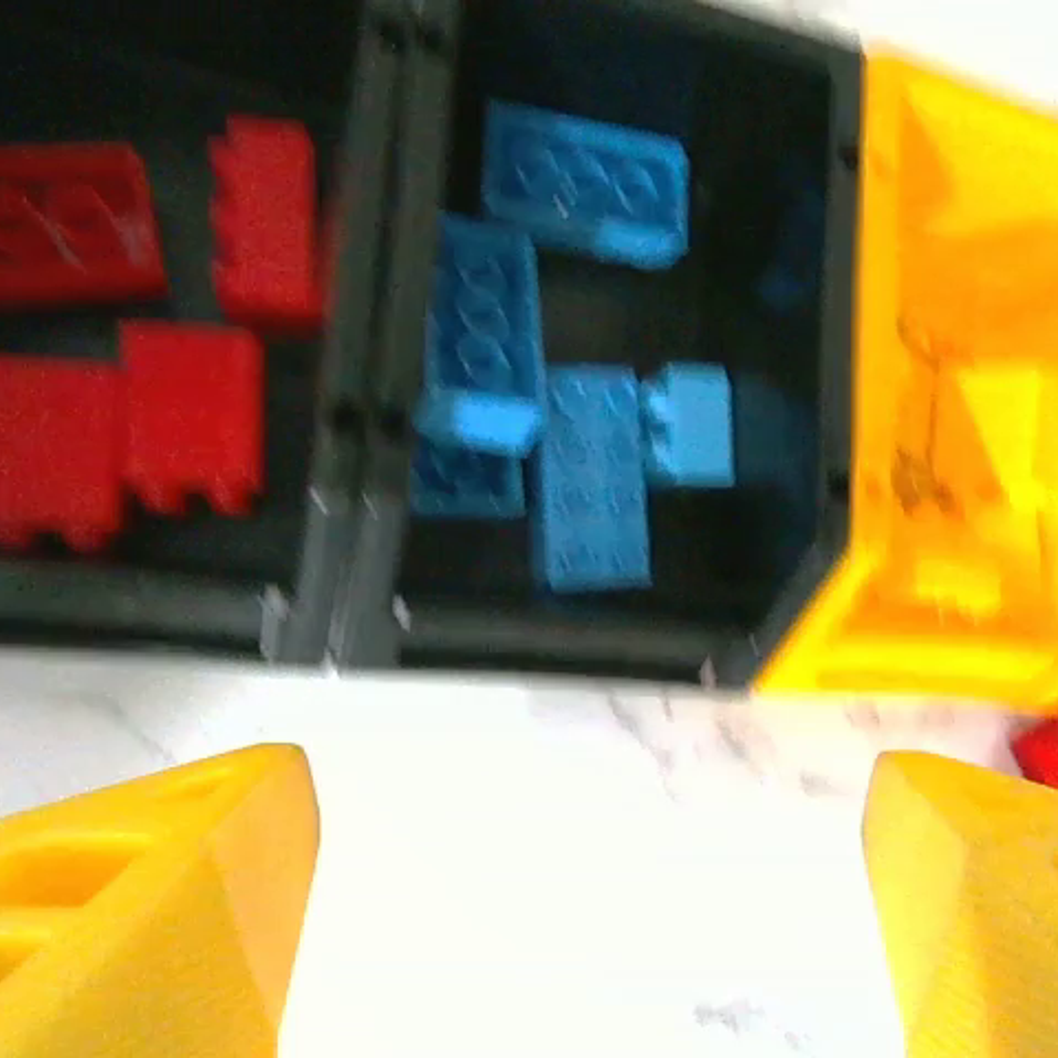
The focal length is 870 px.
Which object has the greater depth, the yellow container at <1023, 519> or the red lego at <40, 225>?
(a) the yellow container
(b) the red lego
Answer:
(a)
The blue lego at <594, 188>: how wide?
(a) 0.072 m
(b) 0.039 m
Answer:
(b)
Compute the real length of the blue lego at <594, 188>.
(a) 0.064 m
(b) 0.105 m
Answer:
(a)
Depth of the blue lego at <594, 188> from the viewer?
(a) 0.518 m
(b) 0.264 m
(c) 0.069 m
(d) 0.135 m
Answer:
(b)
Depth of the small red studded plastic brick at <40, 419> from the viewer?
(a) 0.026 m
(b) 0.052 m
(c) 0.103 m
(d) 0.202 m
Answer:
(d)
